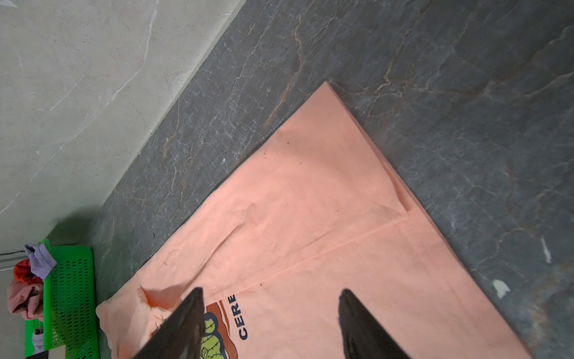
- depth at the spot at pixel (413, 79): 18.4 cm.
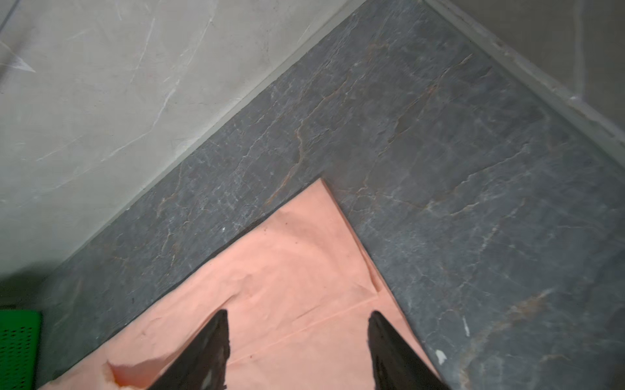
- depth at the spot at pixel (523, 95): 21.1 cm.
